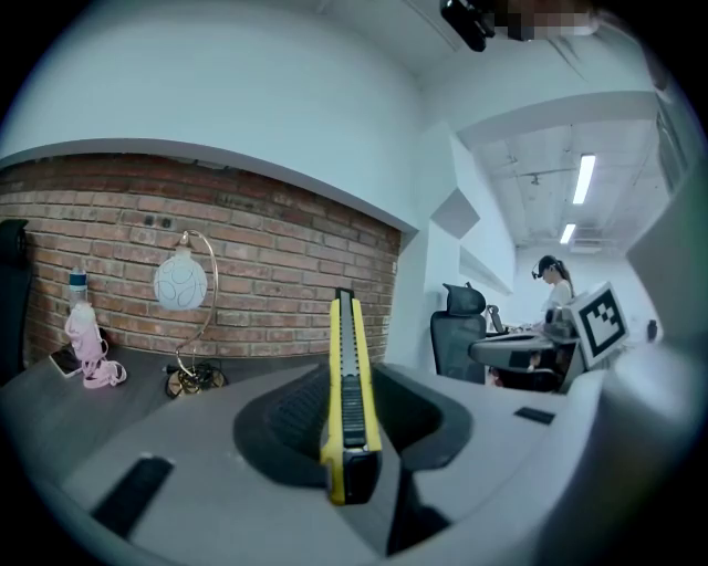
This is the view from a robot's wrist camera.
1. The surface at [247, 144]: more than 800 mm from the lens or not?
No
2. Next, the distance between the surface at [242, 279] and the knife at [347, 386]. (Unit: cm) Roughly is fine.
57
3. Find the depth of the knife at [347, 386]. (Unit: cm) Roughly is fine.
10
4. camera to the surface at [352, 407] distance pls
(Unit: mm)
94
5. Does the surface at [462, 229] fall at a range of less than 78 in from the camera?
Yes
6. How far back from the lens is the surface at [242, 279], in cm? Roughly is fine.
52
